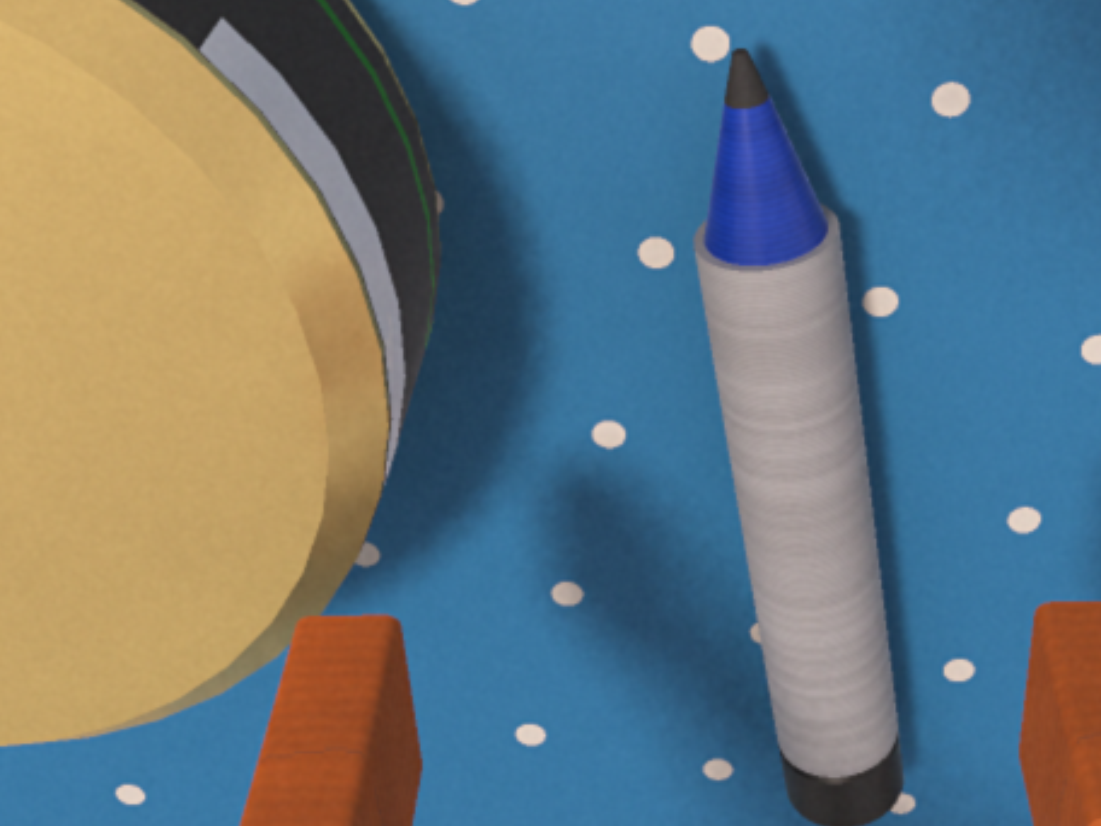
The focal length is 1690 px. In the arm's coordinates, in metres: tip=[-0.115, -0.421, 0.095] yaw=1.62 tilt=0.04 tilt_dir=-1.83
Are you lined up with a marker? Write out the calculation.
Marker: pixel (797, 462)
Going straight down, the gripper lands at: (726, 425)
Error right in the picture: about 0.007 m
Error up in the picture: about 0.000 m
Picture right, in the arm's axes = (cos(yaw), sin(yaw)) = (cos(1.62), sin(1.62)) = (-0.049, 0.999)
Picture up, in the arm's axes = (-sin(yaw), cos(yaw)) = (-0.999, -0.049)
Move = error right * picture right + error up * picture up = 0.007 * (-0.049, 0.999) + 0.000 * (-0.999, -0.049) = (0.000, 0.007) m
Goal = tip + move = (-0.115, -0.421) + (0.000, 0.007) = (-0.115, -0.414) m
Length of the move = sqrt(0.000^2 + 0.007^2) = 0.007 m
Lined up (within 0.02 m)? 0.007 < 0.02, so yes
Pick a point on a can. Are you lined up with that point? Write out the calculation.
Can: pixel (25, 264)
Going straight down, the gripper lands at: (726, 425)
Error right in the picture: about -0.051 m
Error up in the picture: about 0.035 m
Picture right, in the arm's axes = (cos(yaw), sin(yaw)) = (cos(1.62), sin(1.62)) = (-0.049, 0.999)
Picture up, in the arm's axes = (-sin(yaw), cos(yaw)) = (-0.999, -0.049)
Move = error right * picture right + error up * picture up = -0.051 * (-0.049, 0.999) + 0.035 * (-0.999, -0.049) = (-0.032, -0.053) m
Goal = tip + move = (-0.115, -0.421) + (-0.032, -0.053) = (-0.147, -0.474) m
Length of the move = sqrt((-0.032)^2 + (-0.053)^2) = 0.062 m
Lined up (within 0.02 m)? 0.062 >= 0.02, so no
